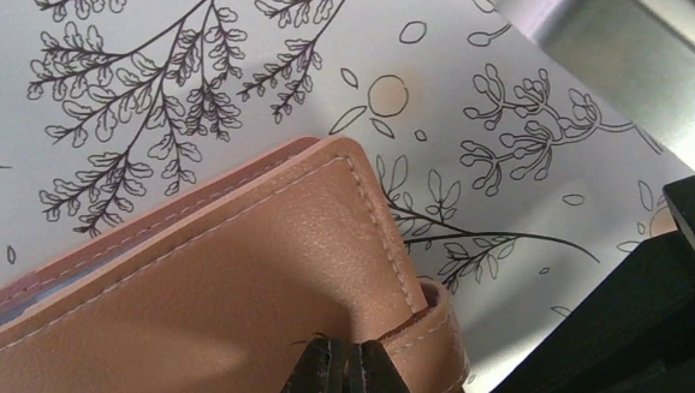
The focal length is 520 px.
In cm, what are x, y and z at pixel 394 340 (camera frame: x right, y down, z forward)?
(0.9, 2.8, 10.1)

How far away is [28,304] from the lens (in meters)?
0.092

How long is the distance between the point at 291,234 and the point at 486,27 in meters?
0.062

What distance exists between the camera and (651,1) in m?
0.046

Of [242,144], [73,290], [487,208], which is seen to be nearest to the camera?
[73,290]

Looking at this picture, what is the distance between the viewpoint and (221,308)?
8.9 centimetres

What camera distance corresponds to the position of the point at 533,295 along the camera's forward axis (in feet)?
0.450

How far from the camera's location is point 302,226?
9.0cm

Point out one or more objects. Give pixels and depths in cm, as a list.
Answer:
- card holder (186,302): 8.6 cm
- table (126,37): 8.9 cm

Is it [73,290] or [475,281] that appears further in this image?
[475,281]

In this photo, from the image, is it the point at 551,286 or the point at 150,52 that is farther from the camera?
the point at 551,286

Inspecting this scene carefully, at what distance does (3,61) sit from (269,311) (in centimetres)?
6.1

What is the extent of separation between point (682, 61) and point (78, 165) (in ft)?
0.299

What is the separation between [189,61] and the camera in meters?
0.093

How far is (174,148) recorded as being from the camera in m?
0.097

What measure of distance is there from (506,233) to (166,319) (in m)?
0.082

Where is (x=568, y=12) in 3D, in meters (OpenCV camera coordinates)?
(0.021, -0.018, 0.050)

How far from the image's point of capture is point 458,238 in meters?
0.124
